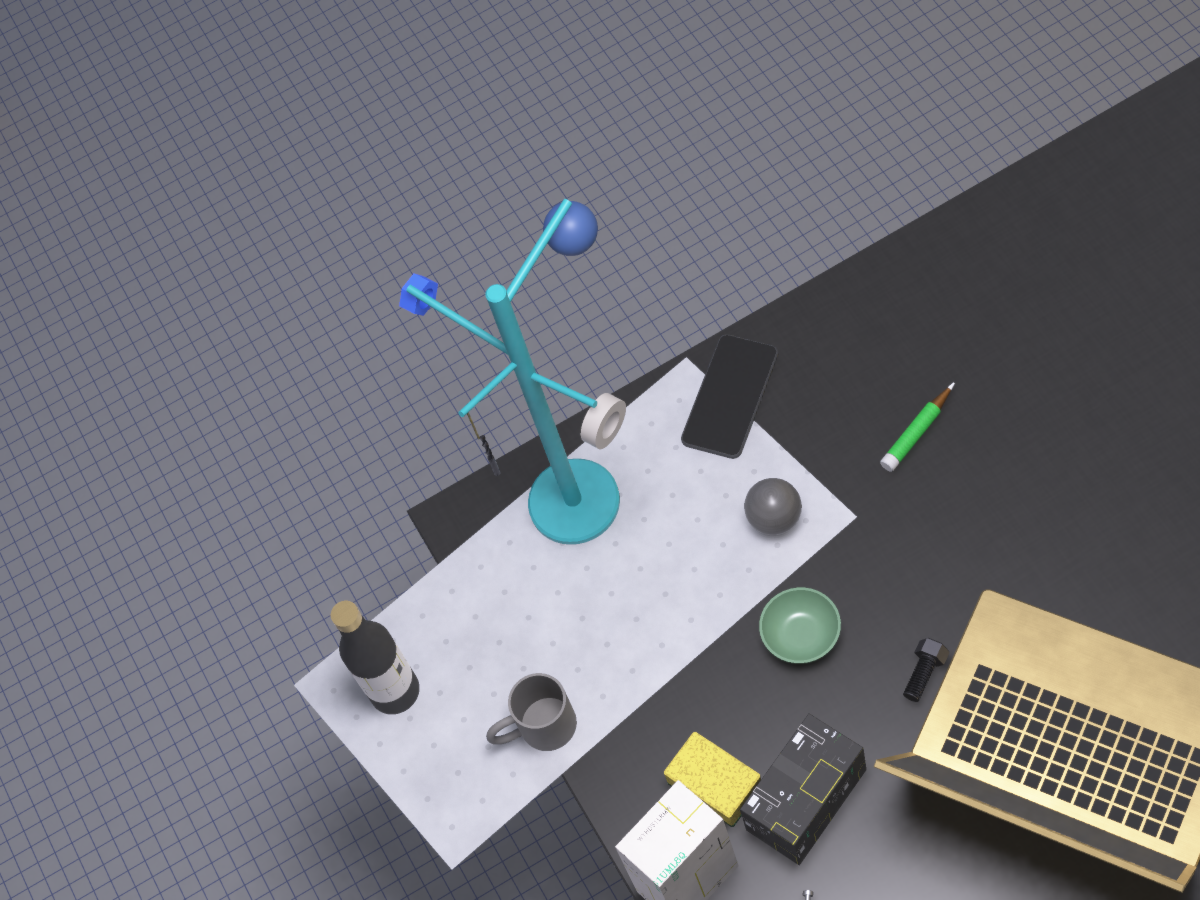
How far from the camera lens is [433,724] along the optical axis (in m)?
2.564

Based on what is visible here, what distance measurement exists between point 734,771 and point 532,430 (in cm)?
110.6

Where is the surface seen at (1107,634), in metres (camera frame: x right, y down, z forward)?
(0.563, 0.205, 2.478)

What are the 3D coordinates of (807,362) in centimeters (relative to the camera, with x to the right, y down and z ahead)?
(25.1, -10.6, 270.3)

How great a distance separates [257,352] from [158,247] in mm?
285

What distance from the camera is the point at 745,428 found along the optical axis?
266.6 cm

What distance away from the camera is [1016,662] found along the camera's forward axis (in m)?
2.479

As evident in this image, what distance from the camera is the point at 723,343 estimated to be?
2723 millimetres

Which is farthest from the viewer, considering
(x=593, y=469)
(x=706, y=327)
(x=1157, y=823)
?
(x=706, y=327)

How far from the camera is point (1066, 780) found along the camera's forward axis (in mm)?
2409

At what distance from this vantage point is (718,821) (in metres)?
2.285

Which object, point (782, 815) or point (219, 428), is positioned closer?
point (782, 815)

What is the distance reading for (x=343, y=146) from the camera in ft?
12.308

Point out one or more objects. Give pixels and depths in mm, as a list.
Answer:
- laptop [1068,738]: 2430 mm

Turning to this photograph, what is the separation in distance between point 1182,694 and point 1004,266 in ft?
1.922

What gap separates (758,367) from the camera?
8.859 feet

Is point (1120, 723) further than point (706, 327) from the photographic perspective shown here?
No

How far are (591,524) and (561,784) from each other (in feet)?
2.219
